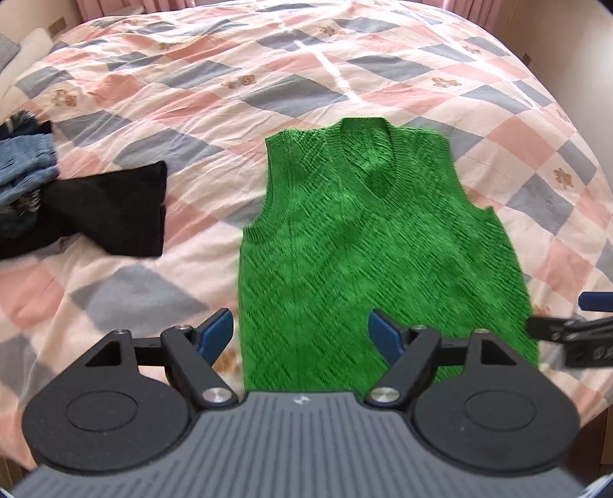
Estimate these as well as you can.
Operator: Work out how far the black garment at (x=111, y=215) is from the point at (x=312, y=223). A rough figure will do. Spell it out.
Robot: thirteen inches
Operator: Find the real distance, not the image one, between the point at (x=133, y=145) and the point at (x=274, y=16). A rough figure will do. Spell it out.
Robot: twenty-four inches
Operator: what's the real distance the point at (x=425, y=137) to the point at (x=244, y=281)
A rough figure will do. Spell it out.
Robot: fifteen inches
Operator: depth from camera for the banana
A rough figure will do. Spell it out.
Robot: not in the image
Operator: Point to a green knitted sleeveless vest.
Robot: (x=368, y=245)
